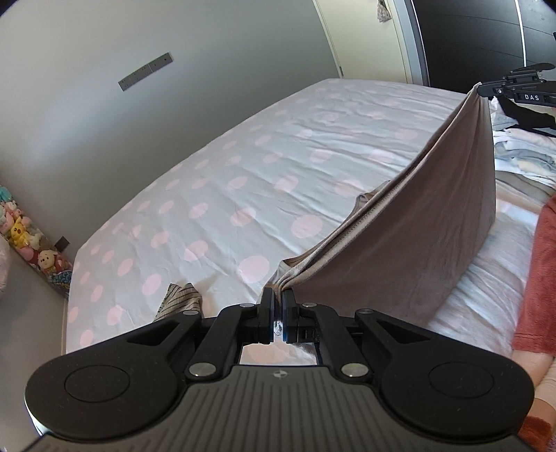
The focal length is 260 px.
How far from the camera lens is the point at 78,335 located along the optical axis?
22.51 inches

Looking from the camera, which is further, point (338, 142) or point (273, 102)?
point (273, 102)

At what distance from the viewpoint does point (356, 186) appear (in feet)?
1.916

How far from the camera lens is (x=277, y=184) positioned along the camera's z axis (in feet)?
2.316

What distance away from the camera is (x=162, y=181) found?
1.075 metres

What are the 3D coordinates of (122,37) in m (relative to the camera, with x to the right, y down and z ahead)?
(-1.108, -1.378, 1.176)

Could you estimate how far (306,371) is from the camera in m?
0.060

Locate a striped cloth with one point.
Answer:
[181,301]

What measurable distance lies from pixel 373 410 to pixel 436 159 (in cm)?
20.5

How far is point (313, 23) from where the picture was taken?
6.000 feet

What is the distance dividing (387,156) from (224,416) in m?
0.689

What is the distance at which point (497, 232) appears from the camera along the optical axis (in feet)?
1.169

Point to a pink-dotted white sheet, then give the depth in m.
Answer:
[226, 167], 0.910 m

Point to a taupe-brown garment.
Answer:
[427, 216]

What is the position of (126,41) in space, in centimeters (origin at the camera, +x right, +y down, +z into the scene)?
(-108.1, -135.0, 120.9)

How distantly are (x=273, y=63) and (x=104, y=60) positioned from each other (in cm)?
137.3

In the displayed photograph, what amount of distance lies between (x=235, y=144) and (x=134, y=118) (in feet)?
3.532

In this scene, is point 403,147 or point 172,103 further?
point 172,103

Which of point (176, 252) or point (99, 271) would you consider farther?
point (99, 271)

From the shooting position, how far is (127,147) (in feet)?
5.198
